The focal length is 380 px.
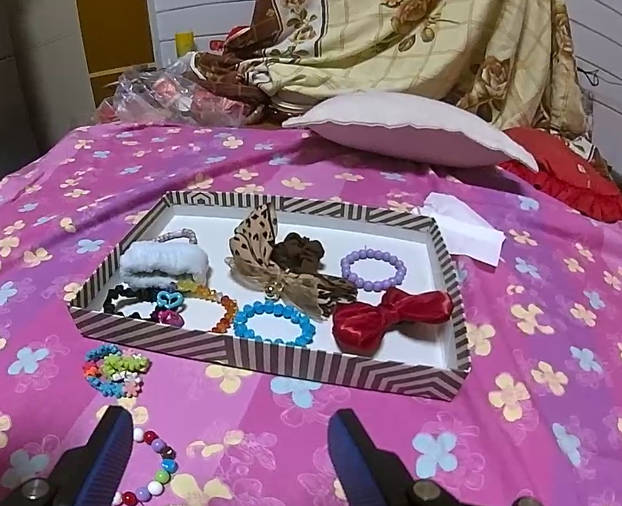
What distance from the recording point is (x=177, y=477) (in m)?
0.197

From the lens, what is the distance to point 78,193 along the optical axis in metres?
0.549

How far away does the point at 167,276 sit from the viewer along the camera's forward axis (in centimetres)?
33.0

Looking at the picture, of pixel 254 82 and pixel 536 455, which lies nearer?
pixel 536 455

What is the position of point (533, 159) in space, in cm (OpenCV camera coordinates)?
(38.8, -17.2, 55.4)

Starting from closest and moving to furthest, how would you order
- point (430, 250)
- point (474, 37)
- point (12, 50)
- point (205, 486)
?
point (205, 486)
point (430, 250)
point (474, 37)
point (12, 50)

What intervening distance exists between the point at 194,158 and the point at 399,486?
0.672 meters

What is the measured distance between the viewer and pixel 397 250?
0.426 metres

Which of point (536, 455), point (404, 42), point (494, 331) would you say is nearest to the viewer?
point (536, 455)

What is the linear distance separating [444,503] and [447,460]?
19.0 cm

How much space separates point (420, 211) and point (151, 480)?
44.9cm

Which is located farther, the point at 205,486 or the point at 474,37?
the point at 474,37

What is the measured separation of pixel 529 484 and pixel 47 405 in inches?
14.65

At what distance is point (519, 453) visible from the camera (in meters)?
0.223

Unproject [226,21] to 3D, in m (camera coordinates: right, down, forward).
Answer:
(-0.234, -0.802, 1.097)

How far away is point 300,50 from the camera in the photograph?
0.982 m

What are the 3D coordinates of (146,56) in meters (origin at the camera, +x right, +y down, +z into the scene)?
(-0.564, -0.774, 1.195)

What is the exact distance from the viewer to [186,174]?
543mm

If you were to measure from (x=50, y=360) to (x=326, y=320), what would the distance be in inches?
9.83

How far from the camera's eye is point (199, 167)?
568 millimetres

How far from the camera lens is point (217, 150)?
27.31 inches

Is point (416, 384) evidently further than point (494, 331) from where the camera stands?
No

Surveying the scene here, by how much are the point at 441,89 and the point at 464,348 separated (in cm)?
84.1
